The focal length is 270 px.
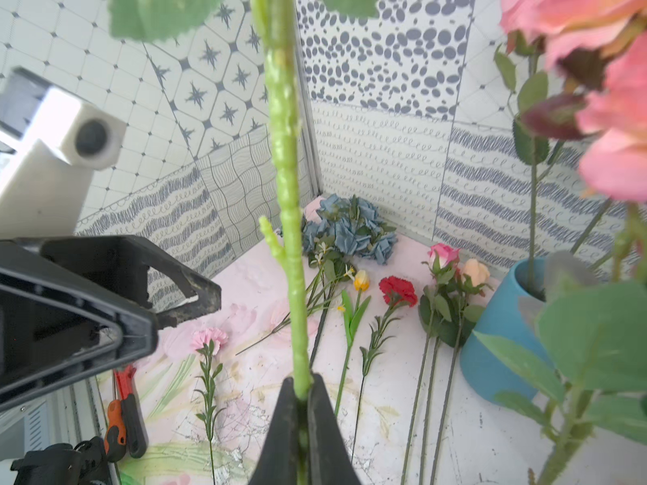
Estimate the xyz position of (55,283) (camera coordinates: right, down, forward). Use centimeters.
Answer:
(-10.4, 1.5, 9.6)

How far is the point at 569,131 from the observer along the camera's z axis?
0.390 ft

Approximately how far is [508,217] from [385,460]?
44.3 cm

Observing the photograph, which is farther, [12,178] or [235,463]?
[235,463]

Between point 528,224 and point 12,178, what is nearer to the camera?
point 12,178

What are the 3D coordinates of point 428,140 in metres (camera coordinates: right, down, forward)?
(0.207, -0.193, 0.567)

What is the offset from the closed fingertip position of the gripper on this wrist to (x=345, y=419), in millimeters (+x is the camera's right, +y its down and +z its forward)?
(41, 210, 342)

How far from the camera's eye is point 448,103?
1.651 ft

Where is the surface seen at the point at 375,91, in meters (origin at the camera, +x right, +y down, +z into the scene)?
(0.108, -0.300, 0.586)

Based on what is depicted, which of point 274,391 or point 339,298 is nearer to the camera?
point 274,391

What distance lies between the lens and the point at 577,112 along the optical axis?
10.5 cm

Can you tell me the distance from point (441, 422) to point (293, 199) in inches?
18.57

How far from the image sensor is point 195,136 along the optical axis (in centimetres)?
56.7

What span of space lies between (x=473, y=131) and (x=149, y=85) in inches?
23.40

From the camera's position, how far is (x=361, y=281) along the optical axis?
1.905 feet

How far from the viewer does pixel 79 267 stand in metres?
0.14

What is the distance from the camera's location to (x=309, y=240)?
667 mm

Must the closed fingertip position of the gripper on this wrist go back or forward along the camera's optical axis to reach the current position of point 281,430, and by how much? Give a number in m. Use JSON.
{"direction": "back", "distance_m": 0.026}

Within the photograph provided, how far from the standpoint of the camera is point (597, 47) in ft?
0.34

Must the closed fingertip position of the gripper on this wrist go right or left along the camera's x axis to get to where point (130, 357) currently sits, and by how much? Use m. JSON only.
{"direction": "left", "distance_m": 0.068}

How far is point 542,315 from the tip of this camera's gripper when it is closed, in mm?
109

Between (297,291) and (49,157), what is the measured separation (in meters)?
0.15

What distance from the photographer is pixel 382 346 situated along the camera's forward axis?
0.51 metres

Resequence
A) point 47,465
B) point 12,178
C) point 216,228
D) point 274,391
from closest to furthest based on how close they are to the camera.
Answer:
point 12,178 < point 47,465 < point 274,391 < point 216,228

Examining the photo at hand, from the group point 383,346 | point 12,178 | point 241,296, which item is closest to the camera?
point 12,178

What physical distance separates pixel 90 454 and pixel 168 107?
0.59 meters

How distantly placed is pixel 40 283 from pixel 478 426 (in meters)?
0.52
